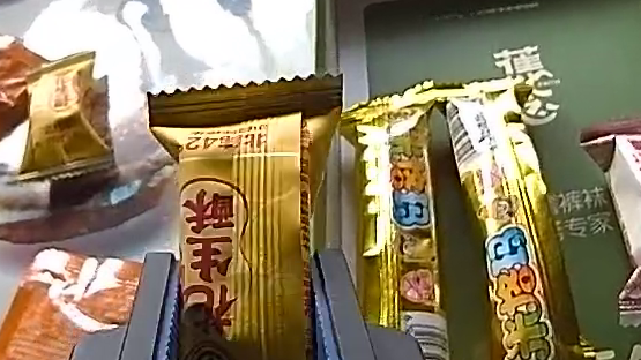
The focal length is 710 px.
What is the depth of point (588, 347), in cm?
15.6
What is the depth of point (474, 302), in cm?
19.1
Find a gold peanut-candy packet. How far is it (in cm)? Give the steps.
Location: (68, 107)
Opposite edges: (30, 118), (109, 111)
Size in pixels = sqrt((109 - 30)^2 + (118 - 111)^2) = 79 px
True size ≈ 3.4 cm
Distance from the camera = focal length * true size / size in pixels = 710 * 3.4 / 79 = 30.6 cm
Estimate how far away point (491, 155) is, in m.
0.203
